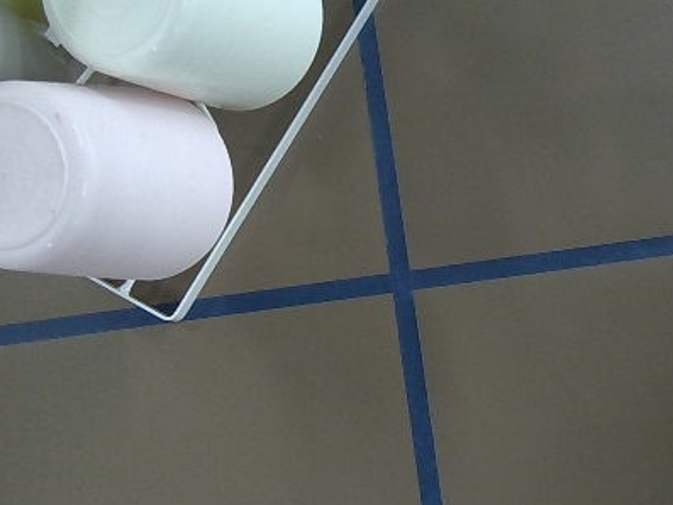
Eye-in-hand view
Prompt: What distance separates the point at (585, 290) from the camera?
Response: 0.383 m

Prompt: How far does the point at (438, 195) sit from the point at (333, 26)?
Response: 0.105 m

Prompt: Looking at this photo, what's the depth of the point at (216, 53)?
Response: 0.269 m

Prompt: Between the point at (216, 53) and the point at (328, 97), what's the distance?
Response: 0.143 m

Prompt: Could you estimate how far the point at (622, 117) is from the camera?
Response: 0.393 m

